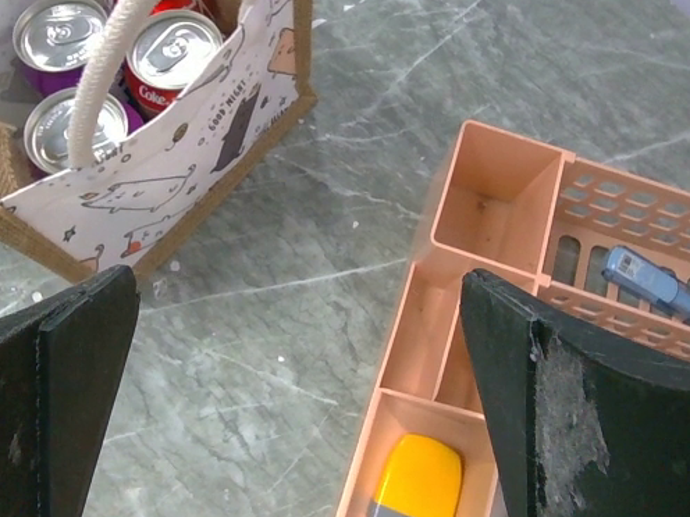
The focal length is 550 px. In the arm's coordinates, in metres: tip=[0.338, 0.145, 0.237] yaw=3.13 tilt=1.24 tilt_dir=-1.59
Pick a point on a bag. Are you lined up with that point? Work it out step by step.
Bag: at (139, 211)
Where the gripper would land if lowered straight down: (303, 357)
Gap right in the image ≈ -0.096 m
Gap up in the image ≈ 0.073 m
Image right, in the arm's axes = (cos(yaw), sin(yaw)) = (cos(3.13), sin(3.13)) = (-1.000, 0.012)
Image up, in the arm's axes = (-sin(yaw), cos(yaw)) = (-0.012, -1.000)
Move = gap right × image right + gap up × image up = -0.096 × (-1.000, 0.012) + 0.073 × (-0.012, -1.000) = (0.095, -0.074) m
Target = tip + move = (0.338, 0.145) + (0.095, -0.074) = (0.433, 0.071) m
Distance to move = √(0.095² + (-0.074)²) = 0.120 m
Lined up (within 0.02 m)? 0.120 ≥ 0.02, so no
